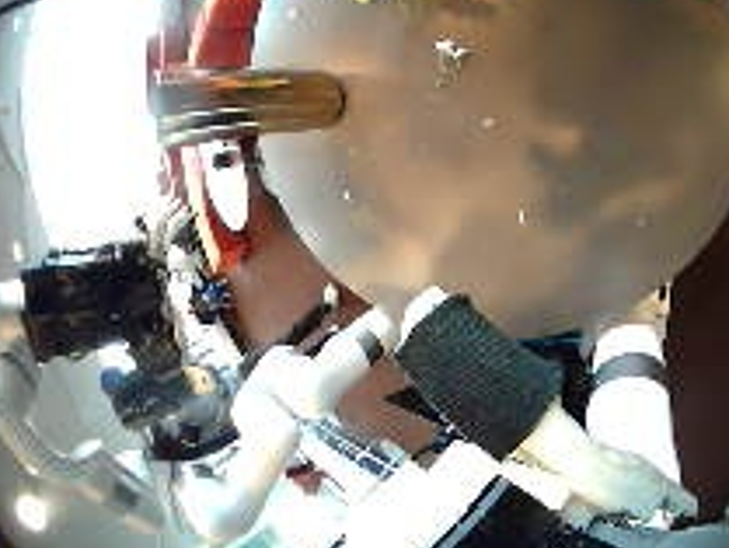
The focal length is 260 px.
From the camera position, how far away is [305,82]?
1.072 feet

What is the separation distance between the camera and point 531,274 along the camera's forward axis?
294 millimetres

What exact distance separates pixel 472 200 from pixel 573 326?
0.707 feet

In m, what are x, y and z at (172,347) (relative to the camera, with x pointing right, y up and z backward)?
(-0.186, -0.073, -0.222)

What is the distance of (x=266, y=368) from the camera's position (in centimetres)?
48.1

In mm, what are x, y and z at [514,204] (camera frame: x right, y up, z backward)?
(177, 81, -274)

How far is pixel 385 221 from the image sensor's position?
434mm

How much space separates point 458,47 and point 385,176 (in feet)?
0.700

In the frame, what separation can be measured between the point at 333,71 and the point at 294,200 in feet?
0.998

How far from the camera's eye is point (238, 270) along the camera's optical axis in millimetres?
3901

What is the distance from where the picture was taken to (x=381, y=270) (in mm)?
491

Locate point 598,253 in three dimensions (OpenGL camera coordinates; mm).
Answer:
(259, 18, -225)

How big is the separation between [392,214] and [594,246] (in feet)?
0.958

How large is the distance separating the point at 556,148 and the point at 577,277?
15.4cm

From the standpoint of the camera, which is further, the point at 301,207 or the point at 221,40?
the point at 221,40

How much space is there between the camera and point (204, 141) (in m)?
0.293

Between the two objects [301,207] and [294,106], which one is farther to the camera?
[301,207]

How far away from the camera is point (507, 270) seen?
1.040ft

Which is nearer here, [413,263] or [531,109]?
[531,109]

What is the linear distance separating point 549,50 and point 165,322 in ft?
1.550

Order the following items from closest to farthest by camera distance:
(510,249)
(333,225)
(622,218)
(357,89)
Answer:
1. (622,218)
2. (510,249)
3. (357,89)
4. (333,225)

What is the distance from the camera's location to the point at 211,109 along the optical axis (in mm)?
263

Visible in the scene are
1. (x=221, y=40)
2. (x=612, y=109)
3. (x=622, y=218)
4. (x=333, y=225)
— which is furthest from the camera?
(x=221, y=40)
